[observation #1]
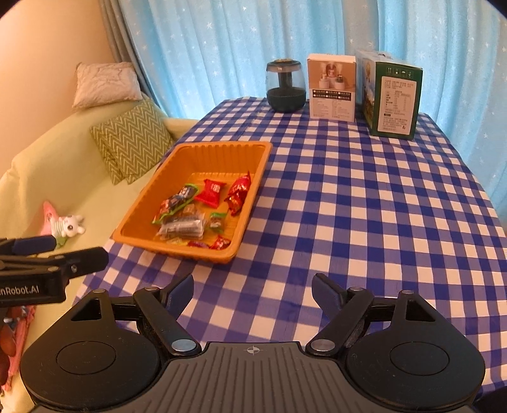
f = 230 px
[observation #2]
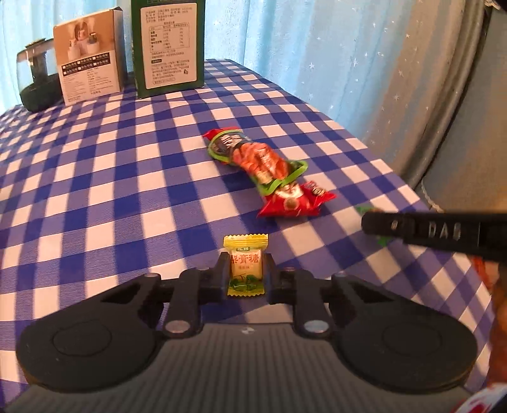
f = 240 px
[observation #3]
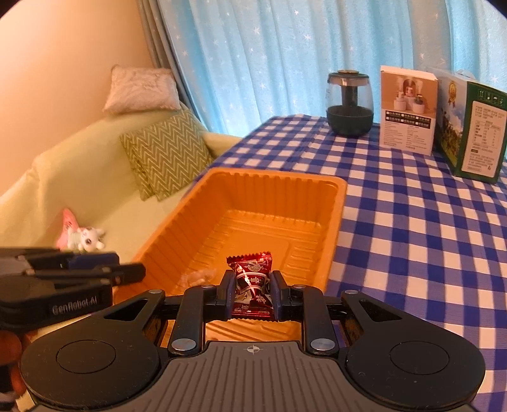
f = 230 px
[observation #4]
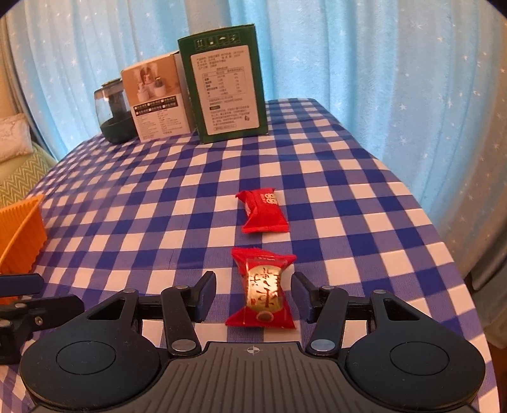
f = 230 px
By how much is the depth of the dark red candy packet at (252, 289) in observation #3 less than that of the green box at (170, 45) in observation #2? 7.6 in.
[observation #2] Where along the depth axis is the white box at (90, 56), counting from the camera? 12.8 in.
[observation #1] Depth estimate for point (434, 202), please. 14.5 in.
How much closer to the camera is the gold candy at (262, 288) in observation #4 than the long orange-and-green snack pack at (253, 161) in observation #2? 1.4 in.
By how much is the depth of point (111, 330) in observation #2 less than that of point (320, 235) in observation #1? 12.4 in.
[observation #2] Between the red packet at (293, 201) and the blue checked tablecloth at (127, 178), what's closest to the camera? The red packet.
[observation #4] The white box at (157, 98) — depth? 17.1 in.
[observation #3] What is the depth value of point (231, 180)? 14.7 in.
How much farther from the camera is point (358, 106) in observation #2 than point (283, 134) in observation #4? 17.7 in.
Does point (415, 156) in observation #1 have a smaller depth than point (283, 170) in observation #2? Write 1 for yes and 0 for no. 0
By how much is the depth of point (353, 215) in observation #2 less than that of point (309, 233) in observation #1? 6.0 in.
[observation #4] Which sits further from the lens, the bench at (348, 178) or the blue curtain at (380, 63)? The blue curtain.
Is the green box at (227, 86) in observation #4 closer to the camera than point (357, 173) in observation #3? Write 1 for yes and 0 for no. 1
